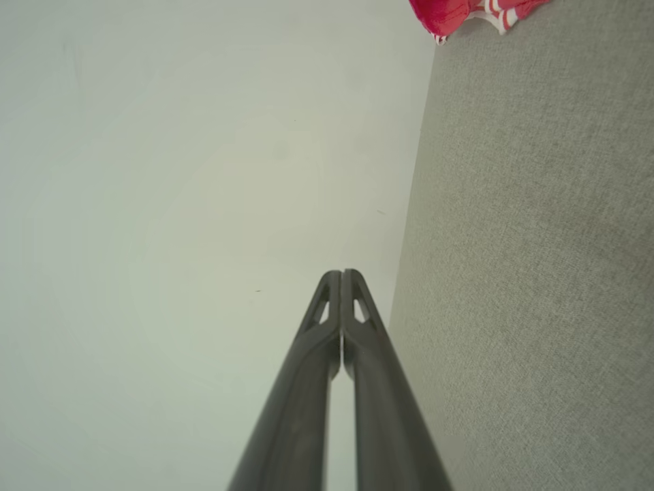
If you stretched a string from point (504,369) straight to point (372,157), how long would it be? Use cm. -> Close to 45.1 centimeters.
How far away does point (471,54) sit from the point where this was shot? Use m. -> Its depth is about 0.277 meters.
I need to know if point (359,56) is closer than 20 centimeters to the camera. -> no
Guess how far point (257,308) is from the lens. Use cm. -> About 74.5 centimeters.
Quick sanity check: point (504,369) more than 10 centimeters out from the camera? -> yes
